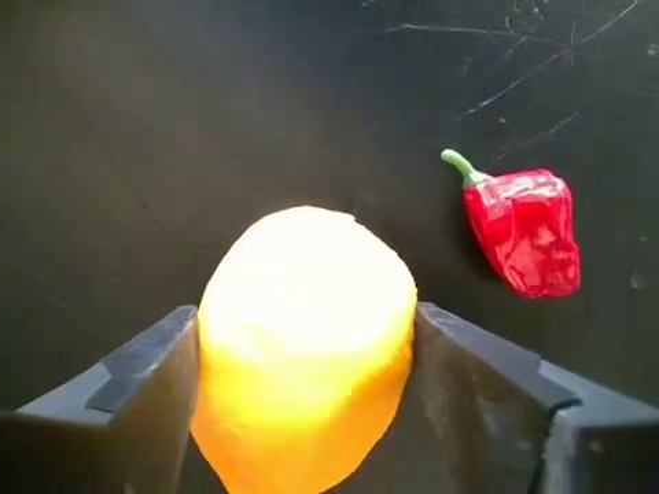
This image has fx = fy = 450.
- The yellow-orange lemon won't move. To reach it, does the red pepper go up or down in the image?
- Down.
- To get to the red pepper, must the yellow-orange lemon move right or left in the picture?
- Right.
